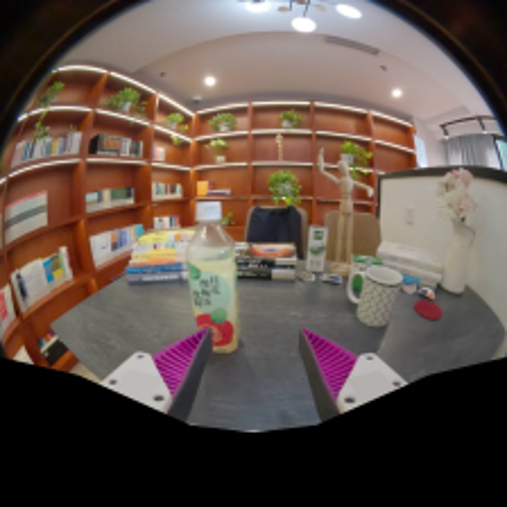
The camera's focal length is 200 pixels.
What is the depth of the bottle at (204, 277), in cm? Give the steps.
Actual size ≈ 6.2 cm
Edges: (188, 279), (235, 275)
Size in the image = √((235 - 188)² + (279 - 275)²) = 47 px
Distance = focal length × actual size / size in the image = 200 × 6.2 / 47 = 26.4 cm
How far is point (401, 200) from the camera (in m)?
0.87
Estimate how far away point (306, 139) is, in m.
2.12
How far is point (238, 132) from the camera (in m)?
2.13
